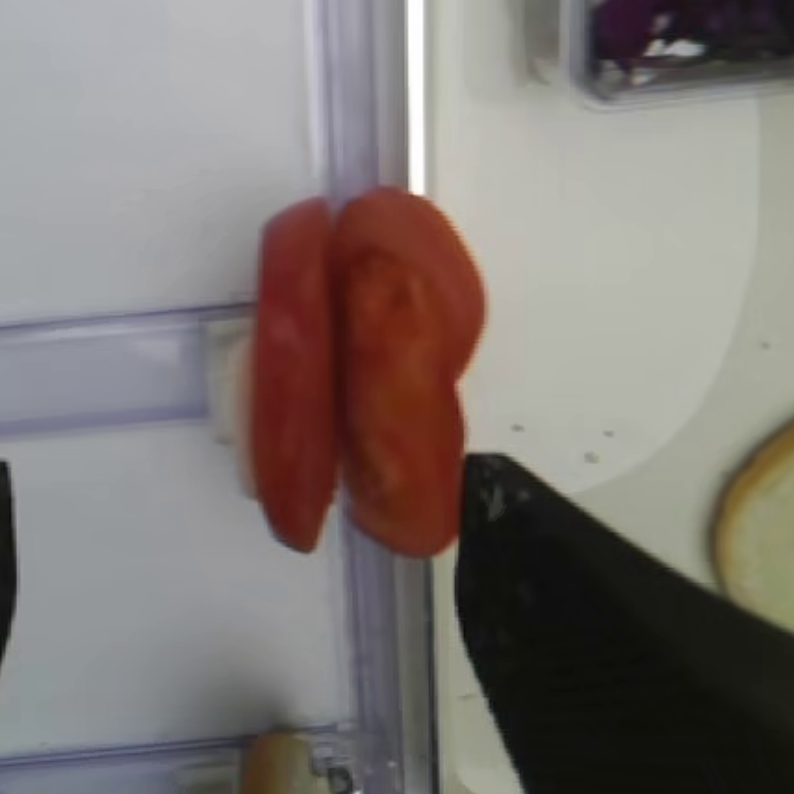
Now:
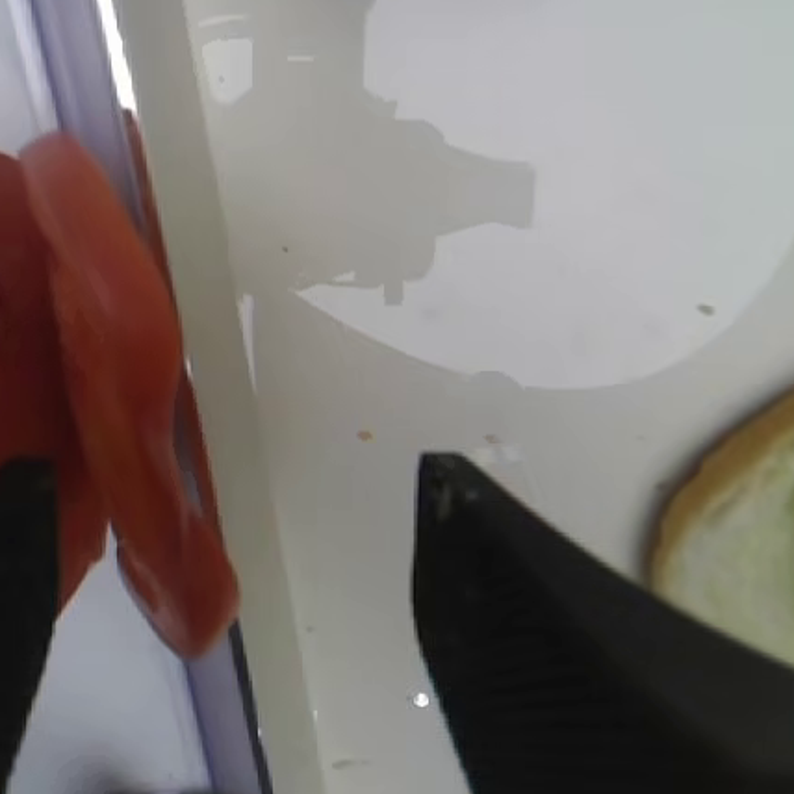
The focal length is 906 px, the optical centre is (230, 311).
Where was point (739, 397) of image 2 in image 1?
[780, 408]
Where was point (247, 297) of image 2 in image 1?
hidden
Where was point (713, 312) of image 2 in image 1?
[765, 345]
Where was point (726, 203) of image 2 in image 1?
[776, 269]
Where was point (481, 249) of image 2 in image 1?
[610, 291]
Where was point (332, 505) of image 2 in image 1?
hidden
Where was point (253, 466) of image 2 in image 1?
hidden
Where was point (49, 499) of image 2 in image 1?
on the gripper
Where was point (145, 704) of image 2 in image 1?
[315, 643]
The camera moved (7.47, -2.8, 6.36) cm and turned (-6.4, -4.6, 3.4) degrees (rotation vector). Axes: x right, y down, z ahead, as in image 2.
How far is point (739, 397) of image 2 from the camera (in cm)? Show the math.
Match in image 1: (780, 408)
Lens distortion: small
With the camera's turn undone = (780, 408) rotated by (6.4, 4.6, -3.4) degrees = (885, 272)
Shift in x = 885 - 739 = 146 px
Pixels from centre = 885 - 230 = 655 px
Depth = (focal length * move right - pixels from centre * move ahead) / shift = (906 * 7.47 - 655 * 6.36) / 146 = (6767.82 - 4165.8) / 146 = 2602.02 / 146 = 17.8 cm
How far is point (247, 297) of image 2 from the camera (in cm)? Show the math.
Match in image 1: hidden, so can't triangulate
Depth by eye: about 18.3 cm
